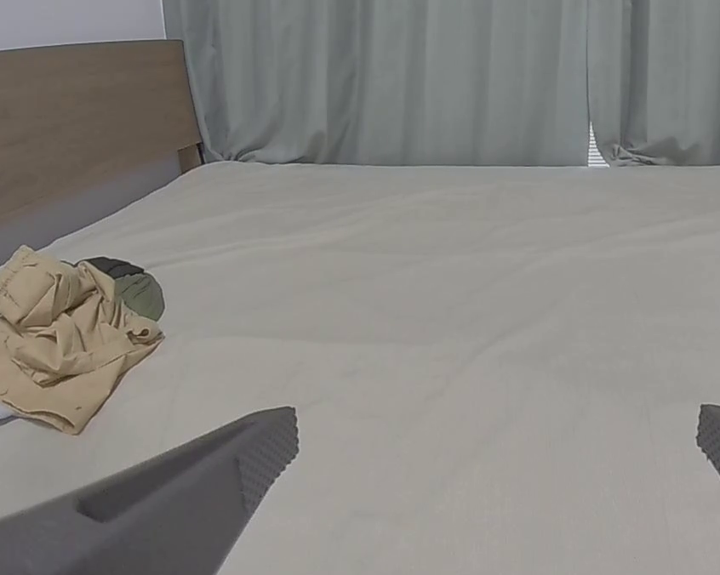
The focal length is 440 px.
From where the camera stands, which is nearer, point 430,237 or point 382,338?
point 382,338

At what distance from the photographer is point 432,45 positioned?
4.047ft

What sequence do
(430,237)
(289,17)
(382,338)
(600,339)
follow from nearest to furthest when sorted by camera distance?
(600,339) < (382,338) < (430,237) < (289,17)

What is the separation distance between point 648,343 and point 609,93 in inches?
39.73

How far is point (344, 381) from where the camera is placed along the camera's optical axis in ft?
1.835

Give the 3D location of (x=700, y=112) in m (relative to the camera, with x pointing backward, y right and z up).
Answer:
(-1.028, 1.049, 0.523)

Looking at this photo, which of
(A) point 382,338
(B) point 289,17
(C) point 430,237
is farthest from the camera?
(B) point 289,17

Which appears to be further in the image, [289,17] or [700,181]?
[289,17]

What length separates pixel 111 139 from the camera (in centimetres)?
130.6

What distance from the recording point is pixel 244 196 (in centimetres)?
127.6

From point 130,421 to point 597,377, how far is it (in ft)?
1.831

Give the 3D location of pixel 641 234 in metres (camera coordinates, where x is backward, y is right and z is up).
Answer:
(-0.768, 0.562, 0.091)

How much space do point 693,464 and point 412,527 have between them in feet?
0.861

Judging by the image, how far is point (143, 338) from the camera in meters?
0.666

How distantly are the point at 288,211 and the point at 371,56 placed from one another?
616 millimetres

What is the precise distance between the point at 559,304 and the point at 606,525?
1.169 feet

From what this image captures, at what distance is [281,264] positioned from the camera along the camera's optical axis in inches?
34.30

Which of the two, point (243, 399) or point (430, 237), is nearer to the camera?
point (243, 399)

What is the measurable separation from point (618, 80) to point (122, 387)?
1426 mm

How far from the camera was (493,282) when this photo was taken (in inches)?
27.67

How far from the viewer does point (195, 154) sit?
1.670 metres

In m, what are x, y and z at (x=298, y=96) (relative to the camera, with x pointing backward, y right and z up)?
(-1.485, -0.241, 0.649)

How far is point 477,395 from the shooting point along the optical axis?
48.9 cm
